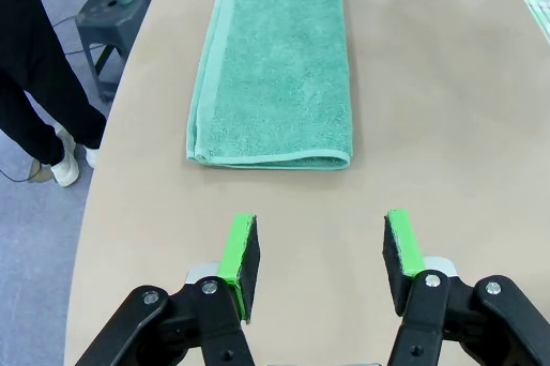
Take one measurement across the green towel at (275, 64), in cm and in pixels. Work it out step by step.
Actual span ~ 17.7 cm
Edges: (199, 64), (347, 64)
Span in the image = 347 - 199 = 148 px
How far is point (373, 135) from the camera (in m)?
0.408
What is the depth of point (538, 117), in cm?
43.3
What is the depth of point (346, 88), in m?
0.423
